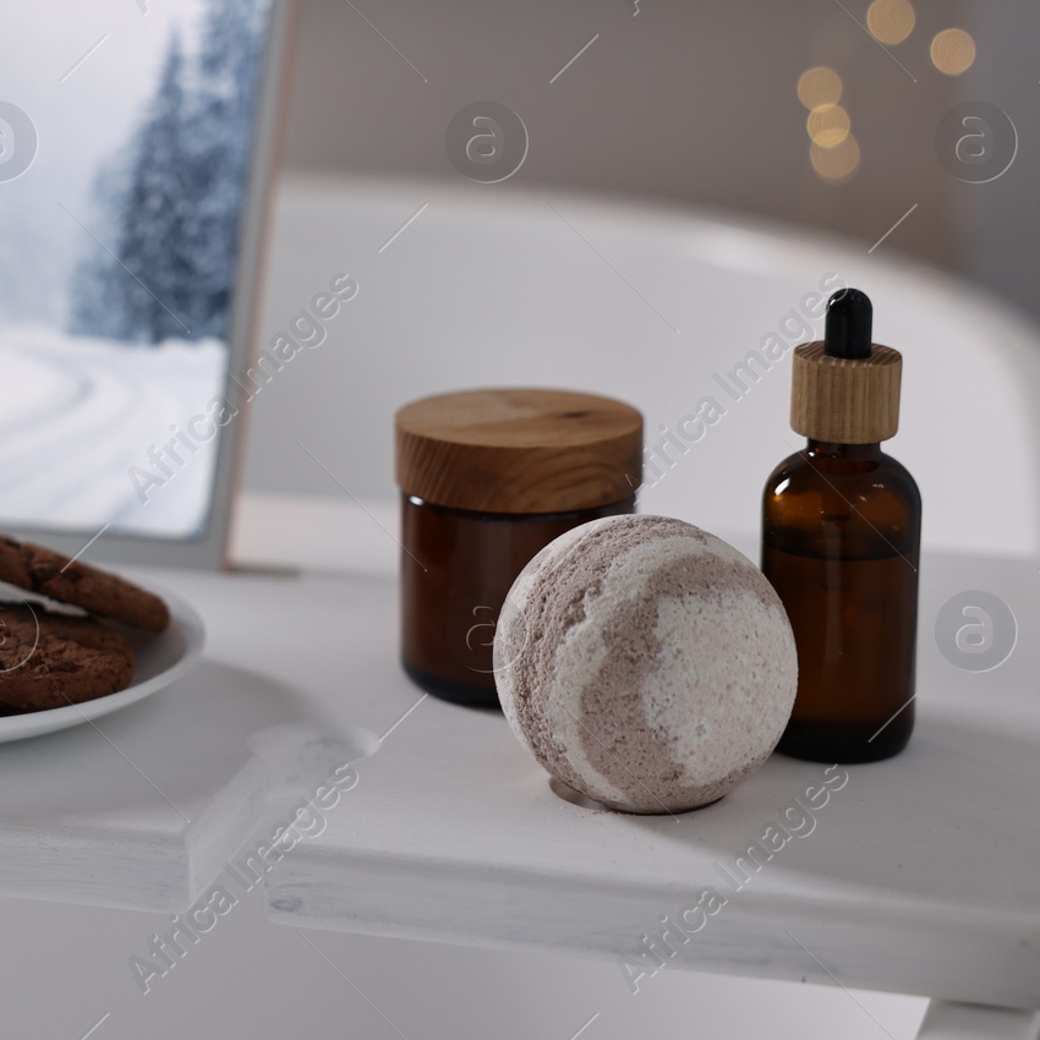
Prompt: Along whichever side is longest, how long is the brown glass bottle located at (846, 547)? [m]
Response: 0.112

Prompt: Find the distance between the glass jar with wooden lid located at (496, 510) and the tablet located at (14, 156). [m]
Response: 0.258

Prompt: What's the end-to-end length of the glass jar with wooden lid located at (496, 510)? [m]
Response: 0.079

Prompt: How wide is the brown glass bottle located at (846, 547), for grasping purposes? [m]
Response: 0.038

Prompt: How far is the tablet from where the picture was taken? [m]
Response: 0.871

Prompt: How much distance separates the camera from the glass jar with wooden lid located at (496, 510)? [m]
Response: 0.676

